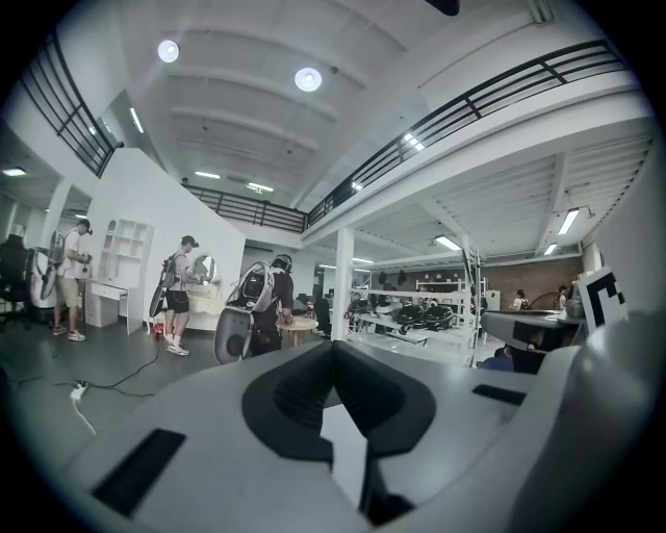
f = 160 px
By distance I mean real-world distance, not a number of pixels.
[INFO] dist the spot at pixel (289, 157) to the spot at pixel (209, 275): 7.13 m.
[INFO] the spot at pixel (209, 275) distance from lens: 3.28 m.
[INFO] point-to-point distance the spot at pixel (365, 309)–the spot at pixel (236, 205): 6.28 m.
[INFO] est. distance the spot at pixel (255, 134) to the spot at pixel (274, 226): 4.58 m.
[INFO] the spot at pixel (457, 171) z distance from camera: 1.56 m.
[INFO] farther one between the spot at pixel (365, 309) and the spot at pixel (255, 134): The spot at pixel (255, 134).
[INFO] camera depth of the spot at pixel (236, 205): 5.78 m.
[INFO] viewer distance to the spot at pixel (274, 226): 6.46 m.
